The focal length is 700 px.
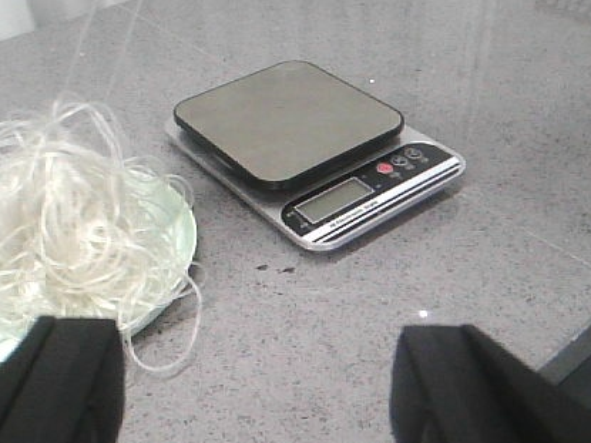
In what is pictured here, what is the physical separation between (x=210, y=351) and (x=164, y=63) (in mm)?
382

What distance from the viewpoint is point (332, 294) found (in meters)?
0.431

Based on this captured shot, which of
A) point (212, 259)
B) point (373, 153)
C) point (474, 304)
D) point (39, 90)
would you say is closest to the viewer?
point (474, 304)

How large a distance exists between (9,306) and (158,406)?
100mm

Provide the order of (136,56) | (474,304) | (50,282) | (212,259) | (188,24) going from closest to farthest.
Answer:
(50,282) < (474,304) < (212,259) < (136,56) < (188,24)

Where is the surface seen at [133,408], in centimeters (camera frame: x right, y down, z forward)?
(-8.6, 9.9, 37.0)

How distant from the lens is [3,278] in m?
0.379

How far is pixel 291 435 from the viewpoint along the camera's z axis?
35.6 centimetres

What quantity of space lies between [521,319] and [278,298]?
14.2 centimetres

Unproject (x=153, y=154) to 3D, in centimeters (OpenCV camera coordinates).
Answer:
(-11.6, -5.4, 56.0)

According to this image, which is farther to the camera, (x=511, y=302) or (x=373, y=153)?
(x=373, y=153)

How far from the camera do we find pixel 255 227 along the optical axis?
48.3 centimetres

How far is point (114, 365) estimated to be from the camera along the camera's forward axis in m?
0.104

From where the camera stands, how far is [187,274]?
0.426 metres

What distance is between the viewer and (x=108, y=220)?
0.389 m

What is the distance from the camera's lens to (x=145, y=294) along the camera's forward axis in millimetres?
404

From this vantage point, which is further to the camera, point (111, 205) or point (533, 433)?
point (111, 205)

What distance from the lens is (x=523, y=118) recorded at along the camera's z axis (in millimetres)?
583

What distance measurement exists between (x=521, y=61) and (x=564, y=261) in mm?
279

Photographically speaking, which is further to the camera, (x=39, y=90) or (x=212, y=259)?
(x=39, y=90)

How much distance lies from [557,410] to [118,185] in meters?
0.355

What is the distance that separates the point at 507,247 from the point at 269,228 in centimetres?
15.7

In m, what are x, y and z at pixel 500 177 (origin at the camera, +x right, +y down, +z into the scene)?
(0.151, -0.033, 0.522)
